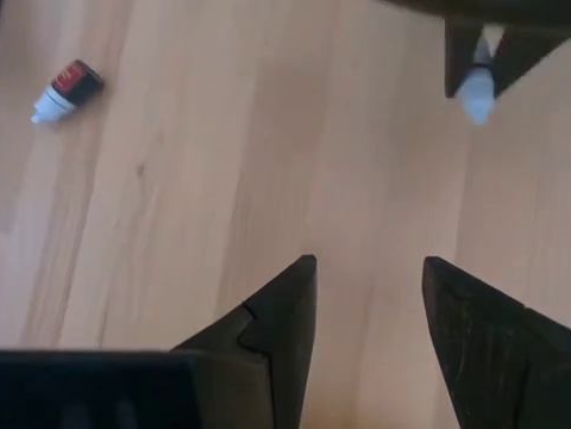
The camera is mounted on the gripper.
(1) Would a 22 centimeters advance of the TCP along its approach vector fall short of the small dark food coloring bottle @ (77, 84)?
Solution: No
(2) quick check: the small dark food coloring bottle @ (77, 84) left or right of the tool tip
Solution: Left
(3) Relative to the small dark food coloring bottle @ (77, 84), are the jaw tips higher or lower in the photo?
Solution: Lower
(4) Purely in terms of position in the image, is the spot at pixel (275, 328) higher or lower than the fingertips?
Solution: Lower
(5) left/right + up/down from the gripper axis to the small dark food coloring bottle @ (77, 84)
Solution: 16.5 centimeters left, 4.8 centimeters up
